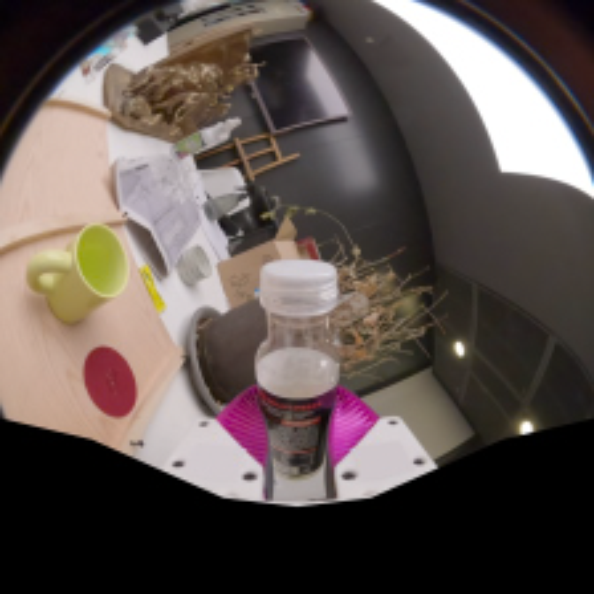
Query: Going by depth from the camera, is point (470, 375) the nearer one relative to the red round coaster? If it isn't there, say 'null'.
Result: No.
